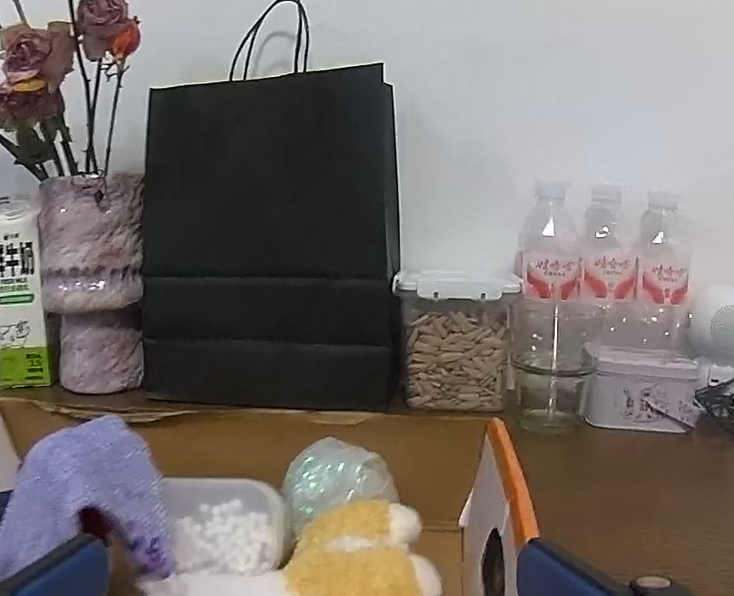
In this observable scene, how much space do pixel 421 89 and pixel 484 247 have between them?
182 mm

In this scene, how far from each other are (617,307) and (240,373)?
1.237 feet

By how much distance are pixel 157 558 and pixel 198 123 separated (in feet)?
1.576

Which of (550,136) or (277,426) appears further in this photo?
(550,136)

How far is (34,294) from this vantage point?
25.66 inches

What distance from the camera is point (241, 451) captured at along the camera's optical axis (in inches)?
13.67

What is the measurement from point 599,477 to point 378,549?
0.884 feet

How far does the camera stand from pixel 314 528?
246 mm

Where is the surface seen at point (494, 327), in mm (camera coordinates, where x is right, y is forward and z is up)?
(116, 565, -25)

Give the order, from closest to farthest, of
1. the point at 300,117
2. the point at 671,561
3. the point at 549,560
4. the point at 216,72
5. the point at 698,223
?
1. the point at 549,560
2. the point at 671,561
3. the point at 300,117
4. the point at 698,223
5. the point at 216,72

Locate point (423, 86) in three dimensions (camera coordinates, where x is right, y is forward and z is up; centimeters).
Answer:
(6.3, 65.2, 22.8)

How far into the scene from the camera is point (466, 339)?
1.868ft

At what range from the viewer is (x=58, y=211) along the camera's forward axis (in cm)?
60.2

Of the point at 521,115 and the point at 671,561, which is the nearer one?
the point at 671,561

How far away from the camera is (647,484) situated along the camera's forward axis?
0.408 metres

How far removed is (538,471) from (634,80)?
438 millimetres

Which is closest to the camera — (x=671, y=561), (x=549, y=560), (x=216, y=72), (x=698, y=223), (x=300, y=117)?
(x=549, y=560)

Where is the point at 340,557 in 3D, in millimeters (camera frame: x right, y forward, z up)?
(-9, 211, -92)

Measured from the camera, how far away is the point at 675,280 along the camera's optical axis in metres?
0.590

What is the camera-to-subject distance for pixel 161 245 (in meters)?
0.604

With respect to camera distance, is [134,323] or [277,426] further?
[134,323]

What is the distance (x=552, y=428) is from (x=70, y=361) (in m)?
0.504

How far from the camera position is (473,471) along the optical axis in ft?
1.103
